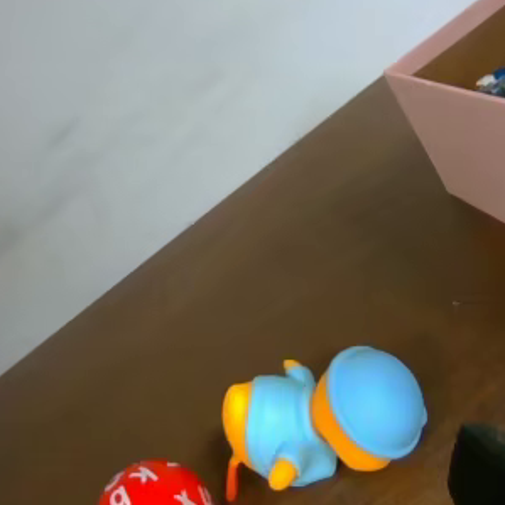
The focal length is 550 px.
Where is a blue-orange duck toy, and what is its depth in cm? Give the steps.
Pixel: (301, 421)
Endpoints: (227, 437), (421, 396)
Apparent span = √((421 − 227)² + (437 − 396)²) = 198 px
Physical span ≈ 10.1 cm
Distance = focal length × physical span / apparent span = 550 × 10.1 / 198 = 28.1 cm
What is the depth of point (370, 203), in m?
0.441
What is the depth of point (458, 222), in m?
0.362
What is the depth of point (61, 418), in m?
0.508
